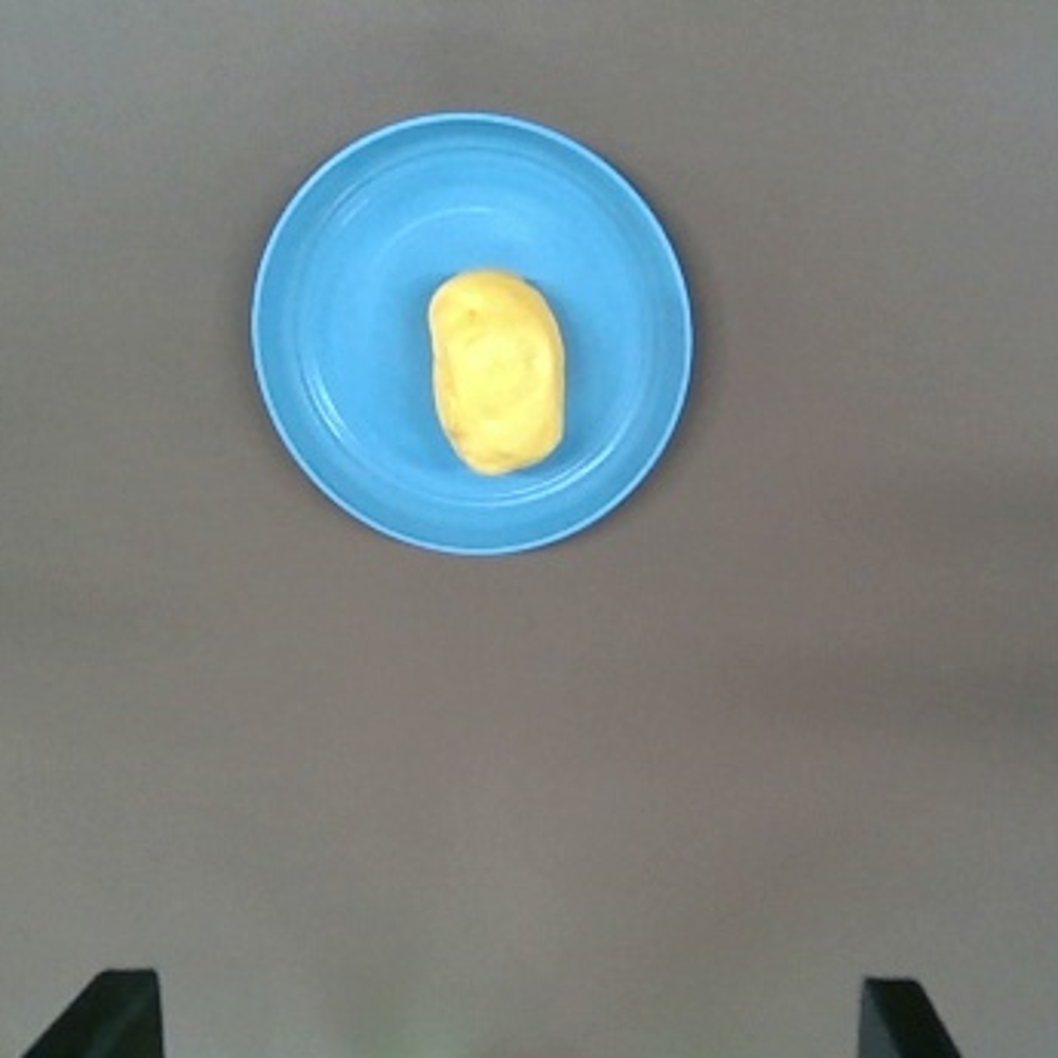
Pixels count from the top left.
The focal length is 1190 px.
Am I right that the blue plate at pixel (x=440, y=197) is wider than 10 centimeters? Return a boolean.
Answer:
True
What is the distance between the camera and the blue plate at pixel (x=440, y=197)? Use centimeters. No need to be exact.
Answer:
53
